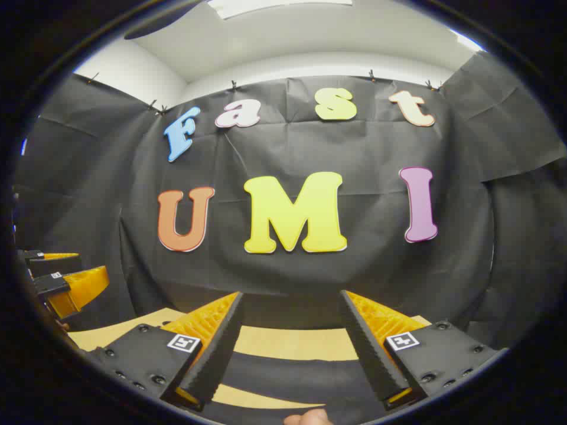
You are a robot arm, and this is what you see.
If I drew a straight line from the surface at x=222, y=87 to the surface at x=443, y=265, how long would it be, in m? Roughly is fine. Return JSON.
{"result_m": 1.55}
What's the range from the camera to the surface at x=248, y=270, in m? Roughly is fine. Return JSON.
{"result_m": 0.64}
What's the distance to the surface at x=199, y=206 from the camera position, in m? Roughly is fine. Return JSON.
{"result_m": 0.71}
